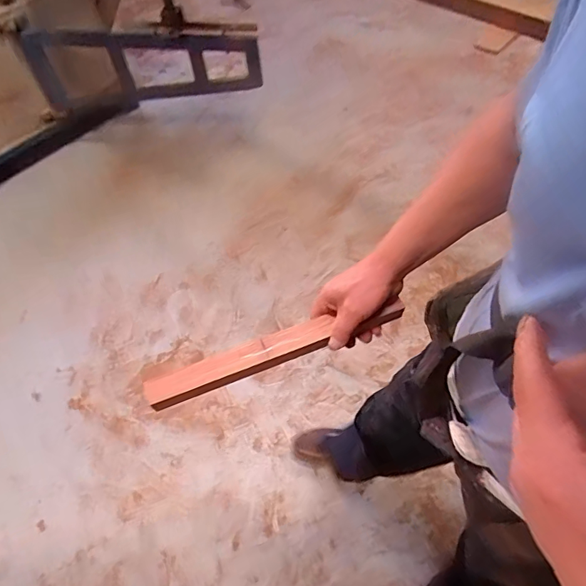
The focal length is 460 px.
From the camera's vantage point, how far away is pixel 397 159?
1.918 m

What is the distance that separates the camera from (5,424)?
1408 millimetres

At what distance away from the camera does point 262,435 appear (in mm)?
1309

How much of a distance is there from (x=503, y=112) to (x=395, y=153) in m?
0.482

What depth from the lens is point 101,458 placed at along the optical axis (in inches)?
50.95

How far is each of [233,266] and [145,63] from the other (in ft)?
3.938

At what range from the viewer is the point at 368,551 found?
115.2 cm

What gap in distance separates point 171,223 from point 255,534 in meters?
1.234

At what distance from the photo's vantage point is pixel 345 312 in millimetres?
529

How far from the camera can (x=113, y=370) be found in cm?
143.0

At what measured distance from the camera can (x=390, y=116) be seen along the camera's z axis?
80.13 inches

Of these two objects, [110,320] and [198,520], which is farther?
[110,320]

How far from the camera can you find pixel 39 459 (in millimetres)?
1307

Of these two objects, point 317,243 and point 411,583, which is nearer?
point 411,583

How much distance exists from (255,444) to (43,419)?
0.643 metres

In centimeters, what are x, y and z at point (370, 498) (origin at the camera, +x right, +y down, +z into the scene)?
(20.5, 54.4, 121.9)

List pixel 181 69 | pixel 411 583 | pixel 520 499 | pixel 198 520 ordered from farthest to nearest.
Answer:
pixel 181 69
pixel 198 520
pixel 411 583
pixel 520 499

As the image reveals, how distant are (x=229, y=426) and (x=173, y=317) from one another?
42.3 centimetres

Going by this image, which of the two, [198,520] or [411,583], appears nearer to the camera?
[411,583]

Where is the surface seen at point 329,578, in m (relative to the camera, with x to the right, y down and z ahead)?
(0.089, 0.696, 1.119)

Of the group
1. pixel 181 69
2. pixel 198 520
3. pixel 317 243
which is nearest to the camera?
pixel 198 520

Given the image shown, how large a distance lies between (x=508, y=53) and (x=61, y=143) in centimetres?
193.2

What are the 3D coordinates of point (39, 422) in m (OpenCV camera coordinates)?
(-0.751, 0.383, 1.362)
